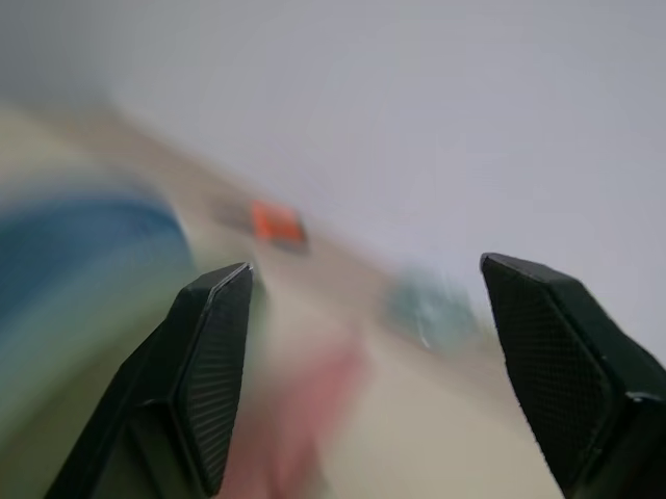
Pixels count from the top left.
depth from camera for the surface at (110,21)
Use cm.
77.3 centimetres.
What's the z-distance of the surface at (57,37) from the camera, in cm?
Somewhere near 81.1 centimetres.
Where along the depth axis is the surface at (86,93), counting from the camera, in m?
Depth: 0.835 metres.
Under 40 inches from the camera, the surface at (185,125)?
Yes.
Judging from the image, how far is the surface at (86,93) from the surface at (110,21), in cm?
Best guess: 15.3 centimetres.
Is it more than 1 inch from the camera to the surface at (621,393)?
Yes.
